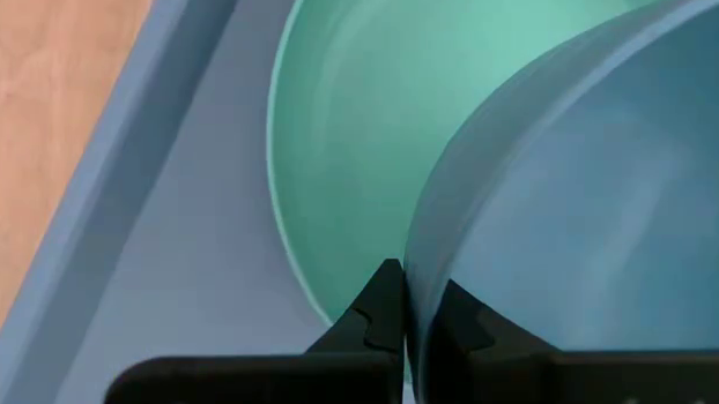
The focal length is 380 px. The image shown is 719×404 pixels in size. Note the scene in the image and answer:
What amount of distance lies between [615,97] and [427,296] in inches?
3.34

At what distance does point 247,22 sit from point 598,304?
18.1 centimetres

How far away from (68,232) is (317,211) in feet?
0.333

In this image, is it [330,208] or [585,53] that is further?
[330,208]

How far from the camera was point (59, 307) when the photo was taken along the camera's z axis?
0.504 ft

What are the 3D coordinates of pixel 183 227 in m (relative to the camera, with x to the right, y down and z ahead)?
(-0.077, 0.011, 0.165)

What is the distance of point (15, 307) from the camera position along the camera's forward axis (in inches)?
5.86

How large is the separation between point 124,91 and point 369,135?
0.340 feet

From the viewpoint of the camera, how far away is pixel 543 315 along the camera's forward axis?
13.0 cm

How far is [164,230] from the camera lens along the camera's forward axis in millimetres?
163

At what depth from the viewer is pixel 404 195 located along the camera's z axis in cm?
19.0

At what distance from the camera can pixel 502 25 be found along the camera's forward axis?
0.189 meters

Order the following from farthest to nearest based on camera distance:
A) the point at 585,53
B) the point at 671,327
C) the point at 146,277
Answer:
1. the point at 146,277
2. the point at 671,327
3. the point at 585,53

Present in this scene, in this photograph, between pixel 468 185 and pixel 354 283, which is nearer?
pixel 468 185

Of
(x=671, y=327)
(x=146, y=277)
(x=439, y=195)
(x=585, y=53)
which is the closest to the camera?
(x=585, y=53)

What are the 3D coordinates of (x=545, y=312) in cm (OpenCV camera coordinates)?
(6.6, 3.9, 13.0)

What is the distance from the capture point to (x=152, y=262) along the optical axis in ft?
0.533

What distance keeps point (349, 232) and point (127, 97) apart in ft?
0.356

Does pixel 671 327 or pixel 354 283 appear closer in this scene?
pixel 671 327

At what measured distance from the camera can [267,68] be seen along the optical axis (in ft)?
0.556

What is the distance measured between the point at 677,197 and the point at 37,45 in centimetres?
23.7

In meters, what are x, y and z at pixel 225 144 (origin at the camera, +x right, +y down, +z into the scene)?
(-0.059, -0.025, 0.167)

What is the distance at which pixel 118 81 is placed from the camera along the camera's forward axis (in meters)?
0.147
